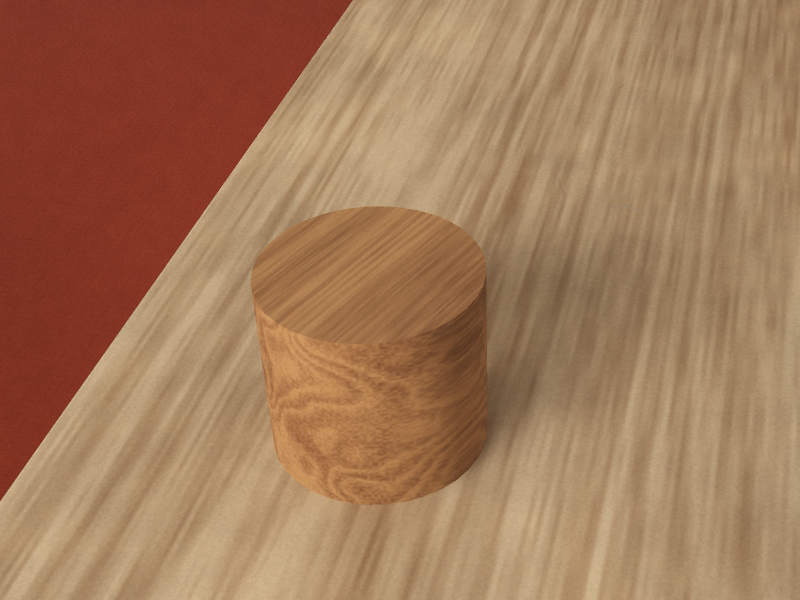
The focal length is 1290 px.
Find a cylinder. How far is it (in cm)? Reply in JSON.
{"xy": [374, 352], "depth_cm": 25.8}
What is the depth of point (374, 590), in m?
0.264
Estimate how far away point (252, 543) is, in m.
0.276
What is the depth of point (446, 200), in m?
0.382
